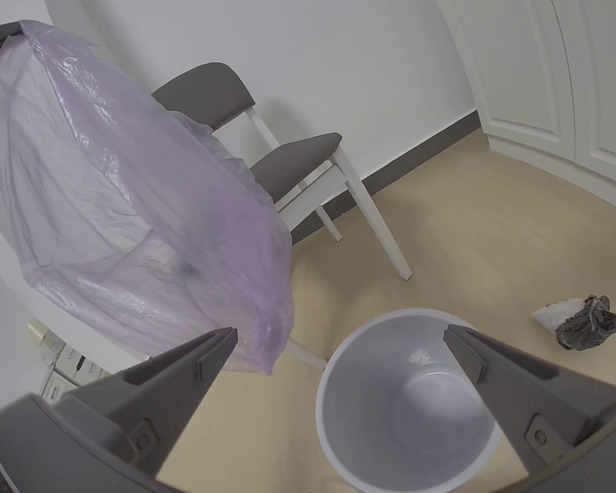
1. Camera-to-surface at column 386, row 422 range?
[A] 17 cm
[B] 35 cm
[C] 8 cm
B
2. How far do you reckon the surface at column 444, row 110 is from the surface at column 495, row 165?
[A] 36 cm
[B] 51 cm
A
3. dist the surface at column 386, row 422 to the surface at column 475, row 261?
[A] 43 cm
[B] 11 cm
[C] 22 cm
[D] 6 cm
A
4. how about the surface at column 300, row 99, is it farther than 100 cm from the camera
[A] No
[B] Yes
A
5. Estimate the camera's range to the surface at column 181, row 91.
[A] 77 cm
[B] 52 cm
B
